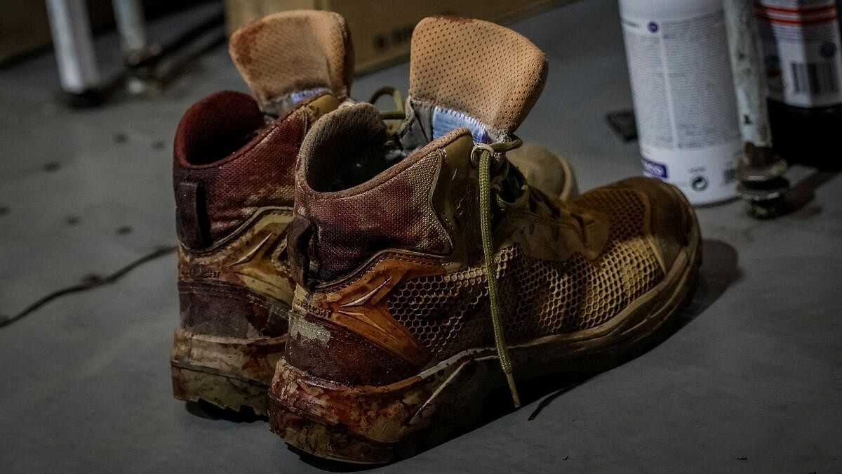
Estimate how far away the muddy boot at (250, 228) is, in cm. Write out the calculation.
Edges: (290, 10), (189, 403)
Real size ~ 23.0 cm
Apparent size = sqrt((290 - 189)**2 + (403 - 10)**2) = 406 px
Focal length ~ 2730 px
Distance from the camera = focal length * real size / apparent size = 2730 * 23.0 / 406 = 154.7 cm
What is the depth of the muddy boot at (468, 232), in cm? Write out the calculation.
Edges: (431, 16), (431, 445)
Real size ~ 23.5 cm
Apparent size = 445 - 16 = 429 px
Distance from the camera = focal length * real size / apparent size = 2730 * 23.5 / 429 = 149.5 cm
